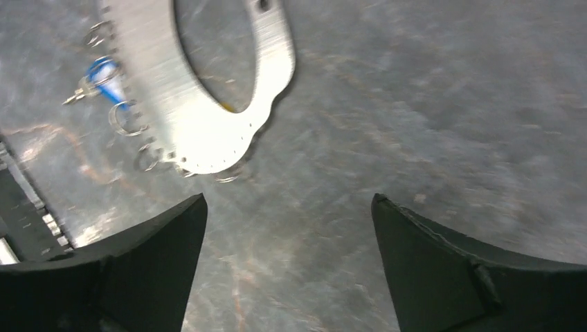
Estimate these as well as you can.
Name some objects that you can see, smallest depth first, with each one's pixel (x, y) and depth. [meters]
1. silver metal plate: [189, 128], 0.200 m
2. metal key ring: [92, 39], 0.209 m
3. blue key tag: [102, 68], 0.209 m
4. metal key ring: [113, 121], 0.211 m
5. small key: [85, 88], 0.213 m
6. black plastic object: [23, 227], 0.228 m

